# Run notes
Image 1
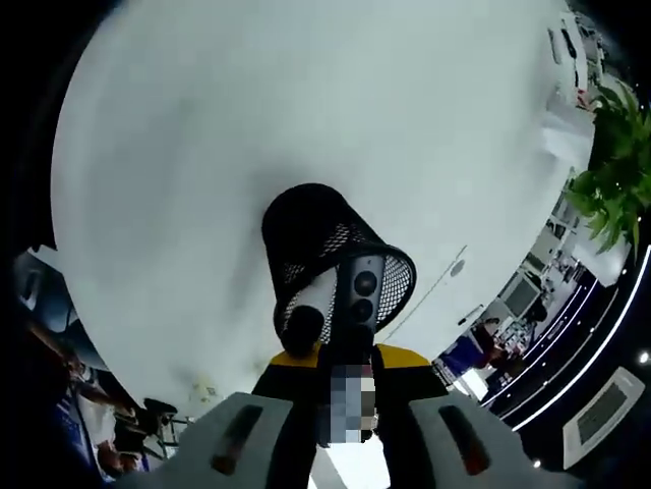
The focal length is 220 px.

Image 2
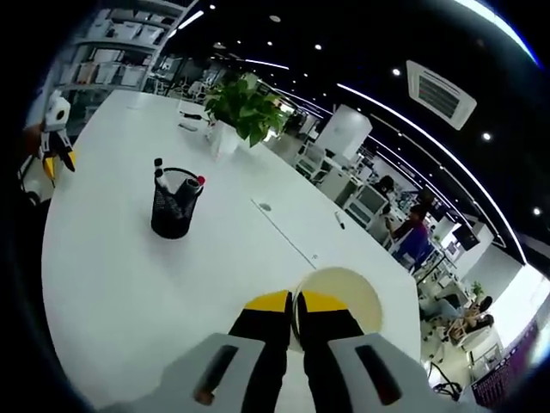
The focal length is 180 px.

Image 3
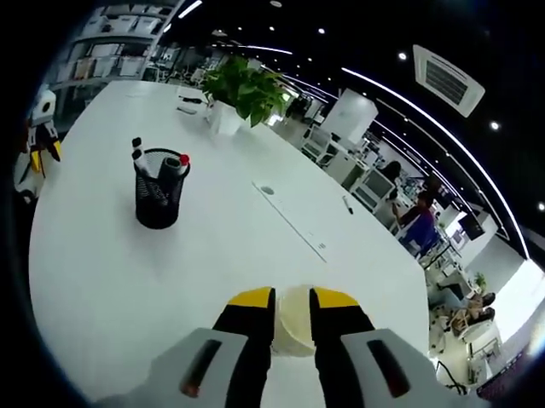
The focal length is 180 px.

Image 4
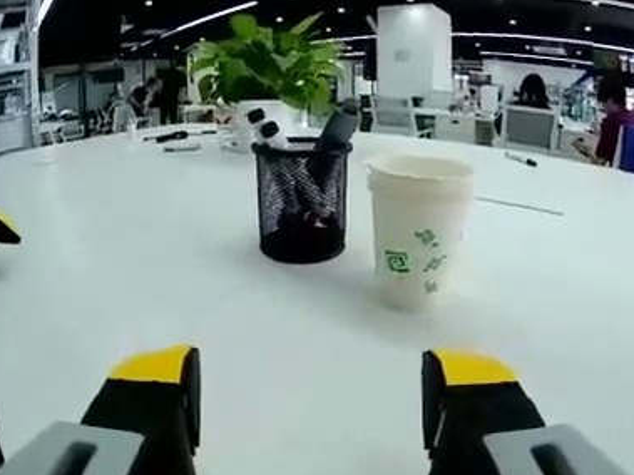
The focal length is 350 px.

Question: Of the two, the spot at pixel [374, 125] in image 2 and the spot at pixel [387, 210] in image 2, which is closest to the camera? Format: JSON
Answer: {"result": "spot at pixel [387, 210] in image 2"}

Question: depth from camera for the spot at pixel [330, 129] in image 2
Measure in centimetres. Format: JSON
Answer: {"result_cm": 497.2}

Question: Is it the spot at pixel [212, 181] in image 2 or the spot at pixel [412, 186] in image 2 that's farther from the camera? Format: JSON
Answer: {"result": "spot at pixel [412, 186] in image 2"}

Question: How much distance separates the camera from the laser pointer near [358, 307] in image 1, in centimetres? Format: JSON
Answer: {"result_cm": 10.7}

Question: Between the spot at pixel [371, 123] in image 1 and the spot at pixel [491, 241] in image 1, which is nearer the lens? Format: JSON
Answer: {"result": "spot at pixel [371, 123] in image 1"}

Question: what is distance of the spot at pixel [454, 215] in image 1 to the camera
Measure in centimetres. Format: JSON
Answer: {"result_cm": 27.1}

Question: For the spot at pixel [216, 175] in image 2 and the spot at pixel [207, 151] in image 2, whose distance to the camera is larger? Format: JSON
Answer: {"result": "spot at pixel [207, 151] in image 2"}

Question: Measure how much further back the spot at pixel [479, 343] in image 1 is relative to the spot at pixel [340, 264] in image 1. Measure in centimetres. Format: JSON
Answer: {"result_cm": 167.3}

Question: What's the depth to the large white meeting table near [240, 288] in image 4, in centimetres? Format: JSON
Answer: {"result_cm": 26.5}

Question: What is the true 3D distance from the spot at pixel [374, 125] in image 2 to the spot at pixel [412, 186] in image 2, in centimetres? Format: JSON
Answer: {"result_cm": 245.1}

